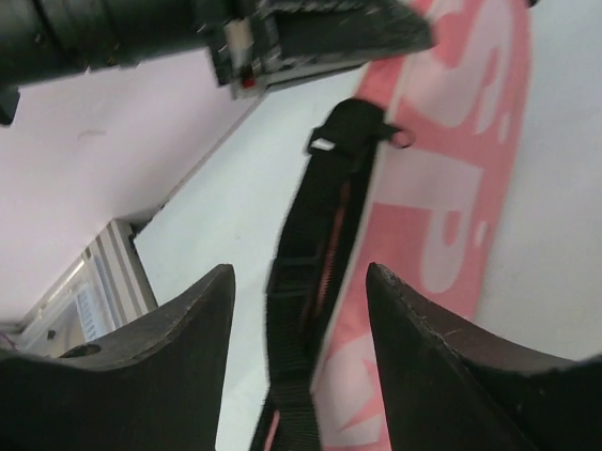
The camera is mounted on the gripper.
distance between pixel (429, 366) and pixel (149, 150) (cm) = 59.3
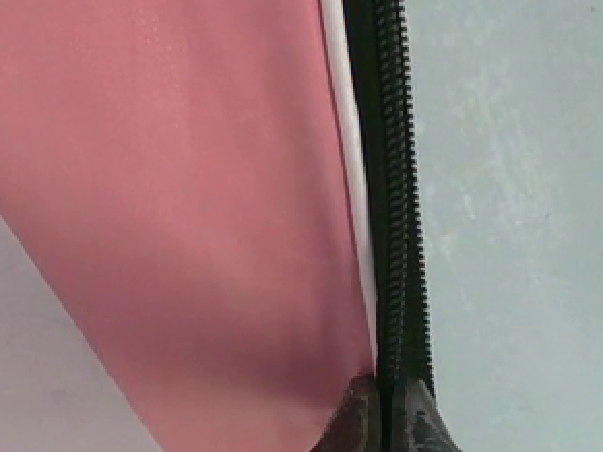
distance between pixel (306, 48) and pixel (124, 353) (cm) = 6.9
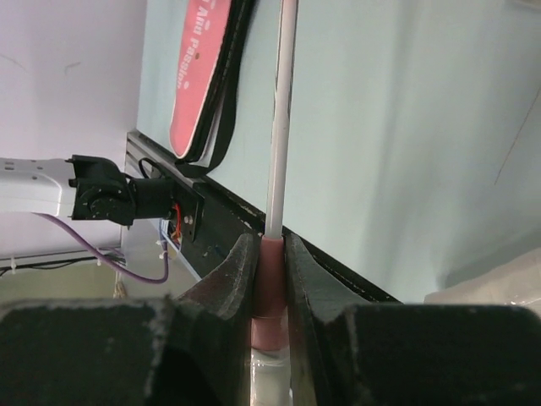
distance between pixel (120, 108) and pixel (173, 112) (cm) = 34.1
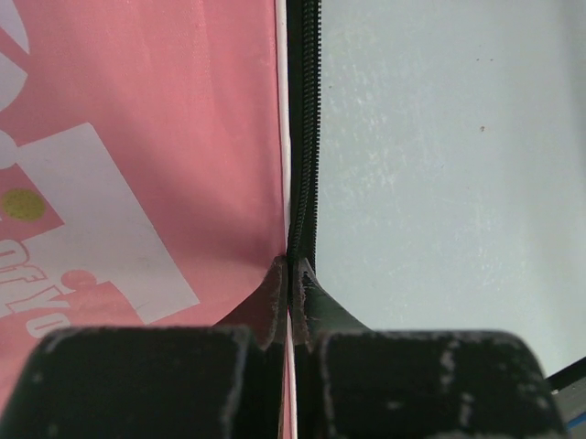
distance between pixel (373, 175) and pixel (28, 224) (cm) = 14.3
